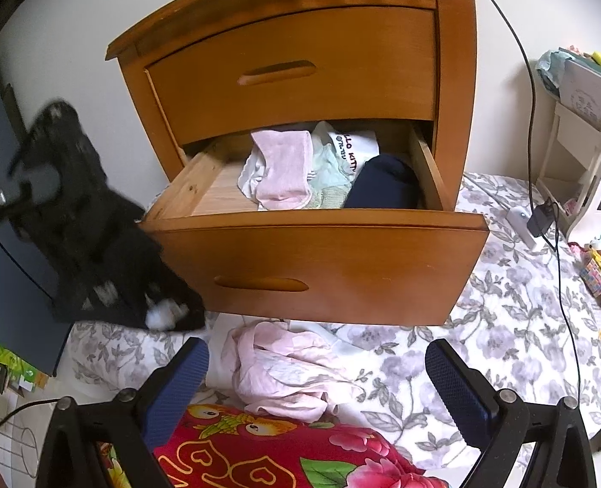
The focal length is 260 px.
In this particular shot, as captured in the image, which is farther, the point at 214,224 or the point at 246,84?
the point at 246,84

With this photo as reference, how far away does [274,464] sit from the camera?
0.497 feet

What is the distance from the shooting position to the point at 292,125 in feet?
1.136

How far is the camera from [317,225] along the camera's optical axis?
17.9 cm

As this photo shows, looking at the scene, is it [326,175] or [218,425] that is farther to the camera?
[326,175]

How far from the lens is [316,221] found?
18.0cm

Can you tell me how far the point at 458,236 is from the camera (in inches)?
6.16

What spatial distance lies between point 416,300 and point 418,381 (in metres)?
0.185

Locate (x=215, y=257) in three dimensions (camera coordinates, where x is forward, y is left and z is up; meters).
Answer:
(0.230, 0.078, -0.012)

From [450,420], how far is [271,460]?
0.266 meters

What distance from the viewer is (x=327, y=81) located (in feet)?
0.887

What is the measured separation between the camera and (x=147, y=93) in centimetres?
29.7

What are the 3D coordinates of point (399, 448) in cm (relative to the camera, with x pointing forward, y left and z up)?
(25.1, -13.0, -27.2)

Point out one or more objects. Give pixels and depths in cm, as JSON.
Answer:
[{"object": "flowery sheet", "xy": [500, 303], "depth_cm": 35.4}, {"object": "open drawer", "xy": [310, 256], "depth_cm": 20.4}]

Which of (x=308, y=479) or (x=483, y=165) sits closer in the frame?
(x=308, y=479)

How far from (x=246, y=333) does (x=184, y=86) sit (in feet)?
1.178

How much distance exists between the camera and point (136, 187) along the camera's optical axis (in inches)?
39.41

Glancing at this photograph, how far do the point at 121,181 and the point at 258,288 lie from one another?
1145 mm
